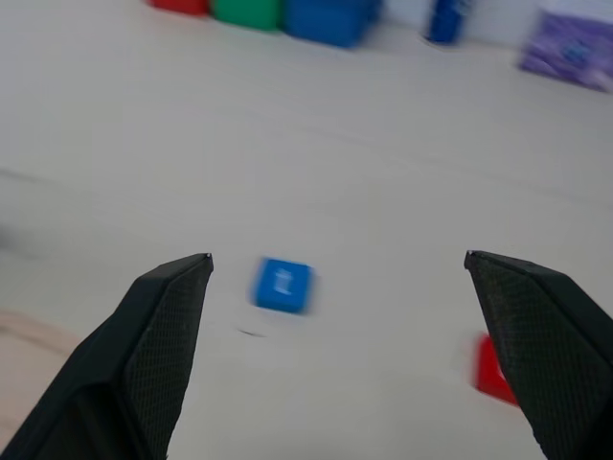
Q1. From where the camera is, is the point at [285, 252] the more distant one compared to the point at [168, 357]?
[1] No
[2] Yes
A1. [2]

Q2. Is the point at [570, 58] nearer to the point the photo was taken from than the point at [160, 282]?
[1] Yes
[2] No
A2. [2]

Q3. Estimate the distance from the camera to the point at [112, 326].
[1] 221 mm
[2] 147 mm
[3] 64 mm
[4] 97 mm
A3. [3]

